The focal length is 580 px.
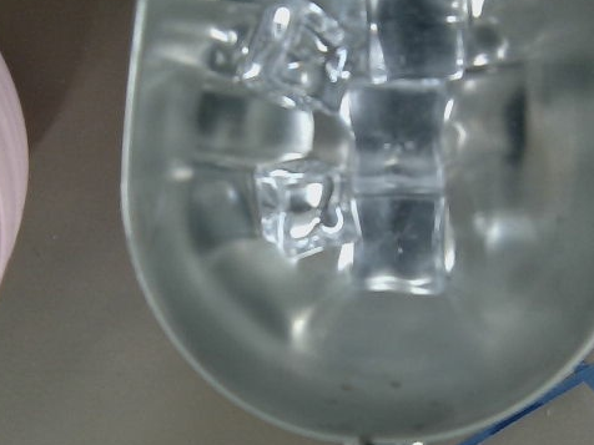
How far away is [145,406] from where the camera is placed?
0.368 m

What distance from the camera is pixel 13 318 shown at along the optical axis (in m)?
0.335

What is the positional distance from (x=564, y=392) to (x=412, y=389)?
9.95 inches

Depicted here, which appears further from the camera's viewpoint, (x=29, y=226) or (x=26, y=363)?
(x=26, y=363)

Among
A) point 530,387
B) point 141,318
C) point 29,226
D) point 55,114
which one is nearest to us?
point 530,387

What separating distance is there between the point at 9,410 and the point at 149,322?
12.1 centimetres

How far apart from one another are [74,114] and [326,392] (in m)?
0.189

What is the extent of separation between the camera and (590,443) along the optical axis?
0.384 m

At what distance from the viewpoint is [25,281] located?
32.3cm

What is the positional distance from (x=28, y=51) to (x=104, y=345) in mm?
169

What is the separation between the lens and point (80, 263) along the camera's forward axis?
1.039ft

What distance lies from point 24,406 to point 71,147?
18.6 cm

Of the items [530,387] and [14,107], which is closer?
[530,387]

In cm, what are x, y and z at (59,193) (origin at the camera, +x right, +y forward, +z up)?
(-11.9, 29.7, 1.4)

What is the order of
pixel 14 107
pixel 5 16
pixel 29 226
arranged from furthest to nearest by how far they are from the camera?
pixel 29 226, pixel 5 16, pixel 14 107

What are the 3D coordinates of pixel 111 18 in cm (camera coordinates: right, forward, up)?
(-7.9, 25.6, 8.8)

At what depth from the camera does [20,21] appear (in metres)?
0.257

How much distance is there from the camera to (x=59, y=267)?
0.318m

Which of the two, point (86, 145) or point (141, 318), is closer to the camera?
point (86, 145)

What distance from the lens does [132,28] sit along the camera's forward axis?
257mm

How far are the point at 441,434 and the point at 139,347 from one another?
24.1 cm

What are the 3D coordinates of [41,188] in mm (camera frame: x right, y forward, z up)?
(-127, 296, 17)

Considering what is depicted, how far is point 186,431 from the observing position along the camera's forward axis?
37.9 cm
